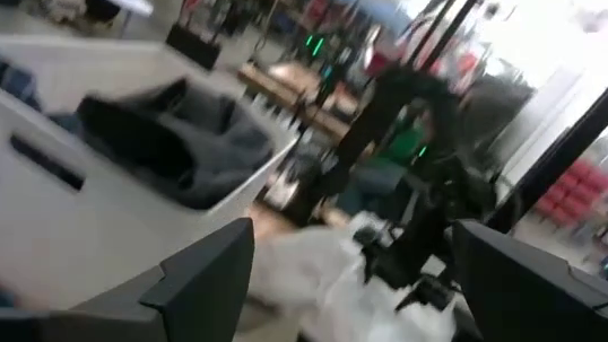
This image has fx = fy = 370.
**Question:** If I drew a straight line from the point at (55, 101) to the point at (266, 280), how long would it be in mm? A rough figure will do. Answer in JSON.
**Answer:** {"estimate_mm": 378}

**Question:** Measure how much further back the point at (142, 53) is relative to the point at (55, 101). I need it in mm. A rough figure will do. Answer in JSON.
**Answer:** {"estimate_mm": 132}

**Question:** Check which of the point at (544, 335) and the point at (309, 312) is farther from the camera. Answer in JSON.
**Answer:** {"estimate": "point at (309, 312)"}

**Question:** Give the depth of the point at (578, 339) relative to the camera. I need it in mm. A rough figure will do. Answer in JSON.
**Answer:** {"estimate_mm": 57}

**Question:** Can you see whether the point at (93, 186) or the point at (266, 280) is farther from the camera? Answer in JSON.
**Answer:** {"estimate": "point at (266, 280)"}

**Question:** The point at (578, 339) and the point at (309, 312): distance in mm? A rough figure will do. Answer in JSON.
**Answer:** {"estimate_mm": 519}

